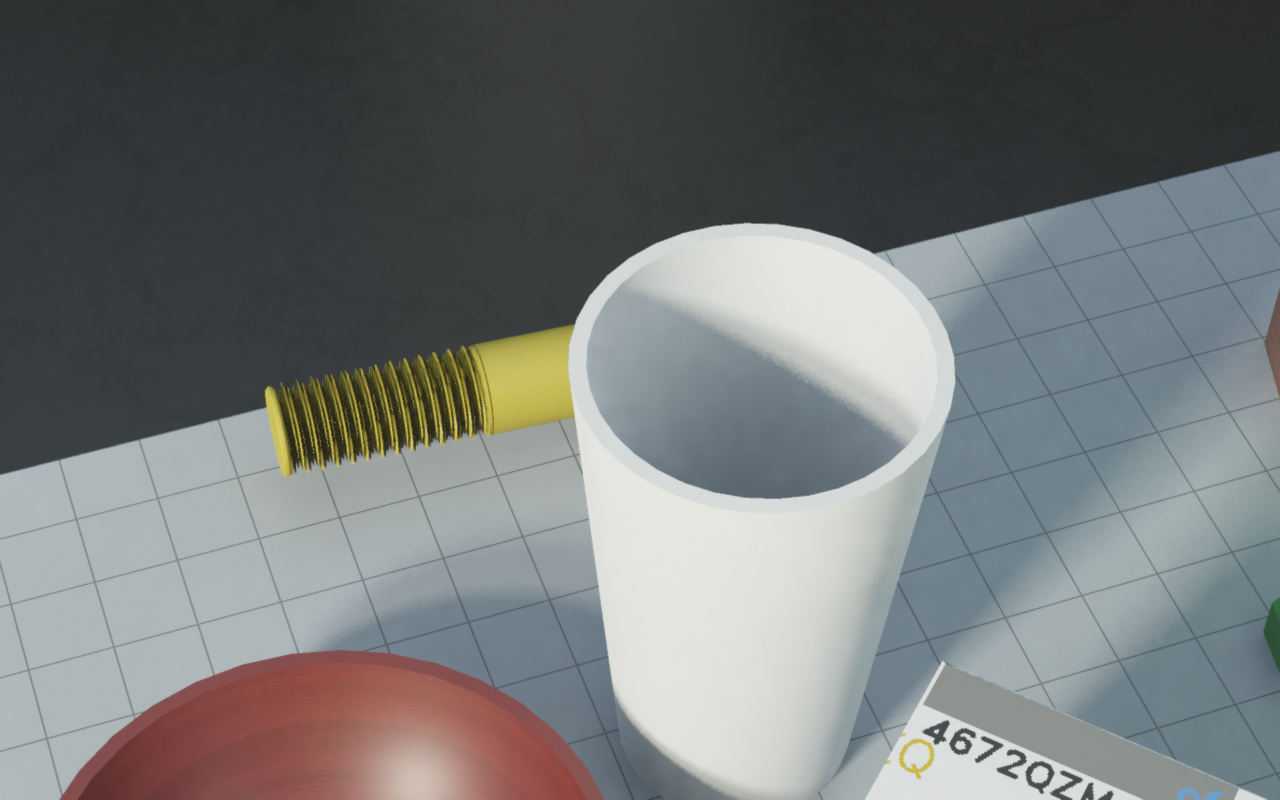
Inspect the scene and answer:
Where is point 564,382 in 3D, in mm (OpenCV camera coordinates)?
(-16, -4, 592)

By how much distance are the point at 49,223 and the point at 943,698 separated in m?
1.37

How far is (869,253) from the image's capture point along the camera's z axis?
1.637 ft

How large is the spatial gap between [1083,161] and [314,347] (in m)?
0.51

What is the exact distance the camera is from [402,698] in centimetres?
53.5

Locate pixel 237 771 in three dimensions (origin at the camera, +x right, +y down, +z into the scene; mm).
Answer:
(-76, 70, 535)

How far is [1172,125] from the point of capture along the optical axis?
1855 mm

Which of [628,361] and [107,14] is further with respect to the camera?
[107,14]

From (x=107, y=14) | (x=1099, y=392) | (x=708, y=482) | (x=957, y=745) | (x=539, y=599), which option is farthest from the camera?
(x=107, y=14)

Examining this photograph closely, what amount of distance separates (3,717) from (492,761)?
0.10 metres

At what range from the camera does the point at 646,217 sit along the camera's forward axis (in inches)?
70.52

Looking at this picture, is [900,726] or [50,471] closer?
[900,726]

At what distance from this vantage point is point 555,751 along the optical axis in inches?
20.50

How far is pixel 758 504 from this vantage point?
462 mm

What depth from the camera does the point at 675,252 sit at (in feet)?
1.64

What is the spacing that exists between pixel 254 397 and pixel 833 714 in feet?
3.91

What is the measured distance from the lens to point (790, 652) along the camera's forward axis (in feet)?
1.63

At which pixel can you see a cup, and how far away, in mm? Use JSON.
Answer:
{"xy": [757, 415], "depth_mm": 532}
